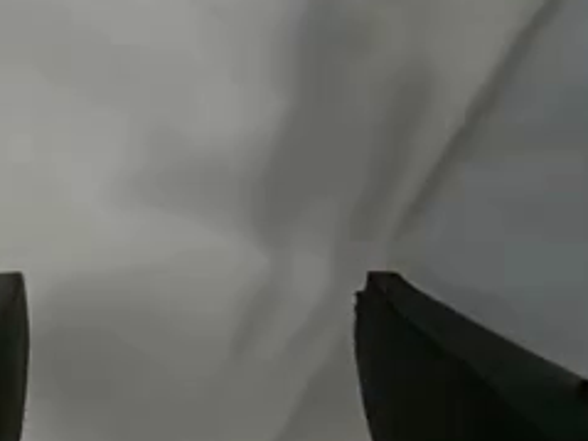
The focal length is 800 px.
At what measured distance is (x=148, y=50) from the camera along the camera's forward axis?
5.35 inches

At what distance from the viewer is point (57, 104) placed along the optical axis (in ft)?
0.47

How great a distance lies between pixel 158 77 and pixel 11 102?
0.107 ft

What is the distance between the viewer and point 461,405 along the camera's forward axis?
0.08 meters

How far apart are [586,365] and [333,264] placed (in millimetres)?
39

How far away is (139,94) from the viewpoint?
5.44 inches

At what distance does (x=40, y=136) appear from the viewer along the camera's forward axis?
0.15m

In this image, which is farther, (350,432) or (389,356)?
(350,432)

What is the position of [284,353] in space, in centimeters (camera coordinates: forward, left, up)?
(14.4, 0.2, -2.3)

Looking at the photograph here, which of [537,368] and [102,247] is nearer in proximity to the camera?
[537,368]

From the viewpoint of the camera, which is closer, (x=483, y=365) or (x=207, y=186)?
(x=483, y=365)

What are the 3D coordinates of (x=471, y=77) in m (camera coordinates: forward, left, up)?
(0.126, -0.025, 0.021)

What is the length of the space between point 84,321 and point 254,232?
40mm

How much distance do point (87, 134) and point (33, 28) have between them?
2.2 cm

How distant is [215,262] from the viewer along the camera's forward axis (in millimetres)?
141

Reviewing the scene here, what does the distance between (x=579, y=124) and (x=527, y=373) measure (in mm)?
53

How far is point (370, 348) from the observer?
4.09 inches

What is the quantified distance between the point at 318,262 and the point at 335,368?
0.062 ft

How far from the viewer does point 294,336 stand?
0.14 meters

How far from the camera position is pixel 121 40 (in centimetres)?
13.7

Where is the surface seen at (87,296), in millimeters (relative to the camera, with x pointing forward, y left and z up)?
(150, 40, -15)
